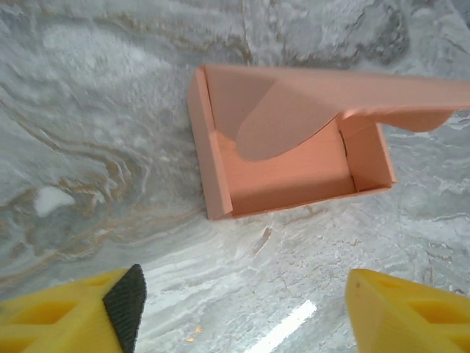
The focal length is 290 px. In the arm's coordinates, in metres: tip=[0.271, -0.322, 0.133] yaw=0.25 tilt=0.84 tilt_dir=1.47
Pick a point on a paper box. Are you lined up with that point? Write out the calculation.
Paper box: pixel (294, 165)
Where the gripper would land if lowered straight down: (181, 280)
Error right in the image ~ 0.090 m
Error up in the image ~ 0.094 m
Image right, in the arm's axes = (cos(yaw), sin(yaw)) = (cos(0.25), sin(0.25)) = (0.969, 0.247)
Image up, in the arm's axes = (-sin(yaw), cos(yaw)) = (-0.247, 0.969)
Move = error right * image right + error up * image up = 0.090 * (0.969, 0.247) + 0.094 * (-0.247, 0.969) = (0.064, 0.113) m
Target = tip + move = (0.271, -0.322) + (0.064, 0.113) = (0.335, -0.209) m
Length of the move = sqrt(0.064**2 + 0.113**2) = 0.130 m
Lined up (within 0.02 m)? 0.130 >= 0.02, so no
